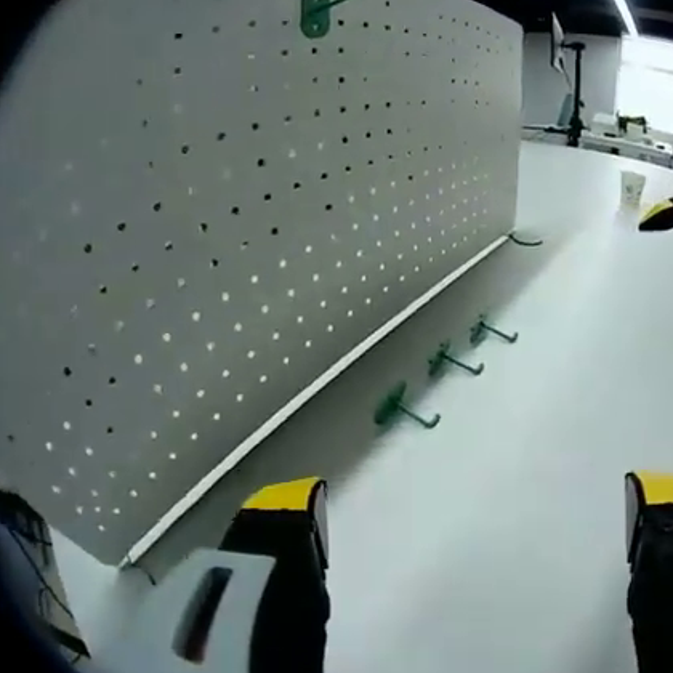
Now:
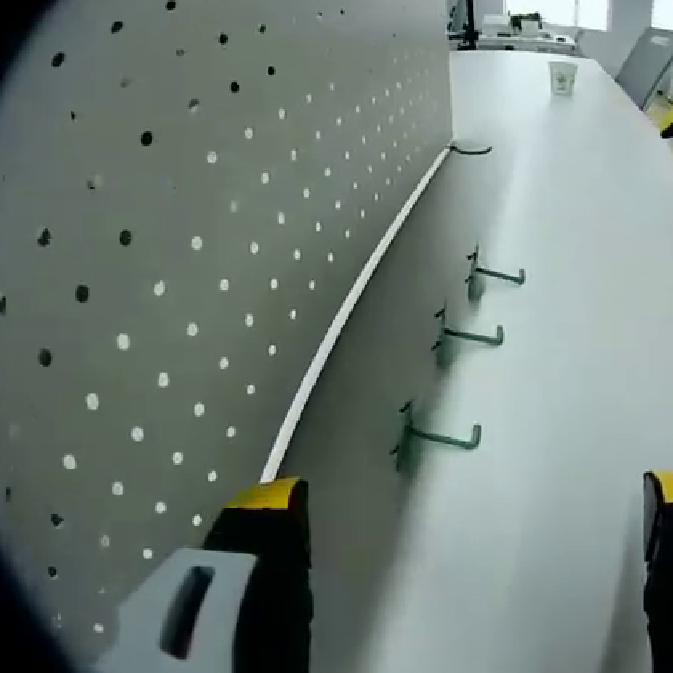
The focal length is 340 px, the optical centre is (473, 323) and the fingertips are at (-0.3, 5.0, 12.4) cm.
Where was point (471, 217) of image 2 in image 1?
[499, 292]
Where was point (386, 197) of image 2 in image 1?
[427, 270]
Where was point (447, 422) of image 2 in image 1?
[421, 408]
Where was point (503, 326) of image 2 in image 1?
[485, 364]
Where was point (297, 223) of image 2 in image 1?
[347, 271]
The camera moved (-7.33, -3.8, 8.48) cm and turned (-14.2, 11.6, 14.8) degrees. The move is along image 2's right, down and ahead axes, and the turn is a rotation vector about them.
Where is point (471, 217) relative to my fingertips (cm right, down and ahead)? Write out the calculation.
Same point in image 1: (499, 292)
Lens distortion: small
Without the rotation = (499, 292) rotated by (14.2, -11.6, -14.8) degrees = (409, 206)
Shift in x = 409 - 471 = -62 px
Pixels from centre = 409 - 473 = -64 px
Depth = (focal length * move right - pixels from centre * move ahead) / shift = (340 * (-7.33) - (-64) * 8.48) / (-62) = (-2492.2 - (-542.72)) / (-62) = -1949.48 / (-62) = 31.4 cm
Right of the camera: about -0.1 cm
Down from the camera: about -10.2 cm
Offset = (right, down, depth) - fingertips = (-0.1, -10.2, 31.4) - (-0.3, 5.0, 12.4) = (0.2, -15.2, 19.0) cm
Between the fingers? no
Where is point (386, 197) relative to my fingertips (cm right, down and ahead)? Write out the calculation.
Same point in image 1: (427, 270)
Lens distortion: too large to triangulate
Depth by eye: about 27.4 cm
Right of the camera: about -7.5 cm
Down from the camera: about -10.9 cm
Offset = (right, down, depth) - fingertips = (-7.5, -10.9, 27.4) - (-0.3, 5.0, 12.4) = (-7.2, -15.9, 15.0) cm
Between the fingers? no
